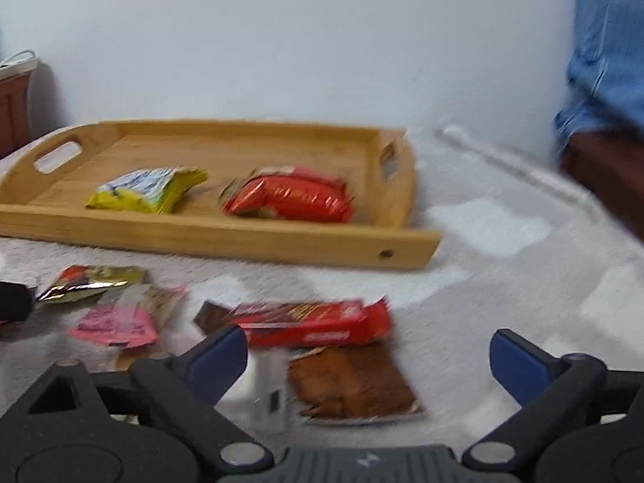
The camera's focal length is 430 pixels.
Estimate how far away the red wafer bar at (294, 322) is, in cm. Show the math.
Physical size ~ 9.4 cm
Endpoints: (196, 324), (390, 322)
Size in the image = sqrt((390 - 196)**2 + (324 - 322)**2) = 194 px
Distance from the camera = focal length * physical size / size in the image = 430 * 9.4 / 194 = 20.8 cm
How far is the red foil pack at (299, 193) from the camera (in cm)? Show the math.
Physical size ~ 8.1 cm
Endpoints: (228, 188), (349, 197)
Size in the image = sqrt((349 - 228)**2 + (197 - 188)**2) = 121 px
Distance from the camera = focal length * physical size / size in the image = 430 * 8.1 / 121 = 28.8 cm
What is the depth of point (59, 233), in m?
0.25
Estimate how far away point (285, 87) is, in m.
0.66
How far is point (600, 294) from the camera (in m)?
0.26
